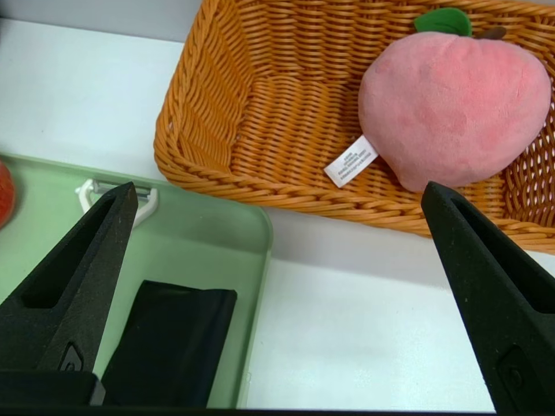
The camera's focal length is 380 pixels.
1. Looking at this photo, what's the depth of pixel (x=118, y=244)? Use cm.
10.5
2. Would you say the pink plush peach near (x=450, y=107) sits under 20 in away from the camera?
Yes
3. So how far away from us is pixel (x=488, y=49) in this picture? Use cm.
25.4
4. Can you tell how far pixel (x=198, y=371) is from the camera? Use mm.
231
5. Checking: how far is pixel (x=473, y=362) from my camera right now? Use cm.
28.6
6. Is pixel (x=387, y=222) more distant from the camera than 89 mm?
Yes
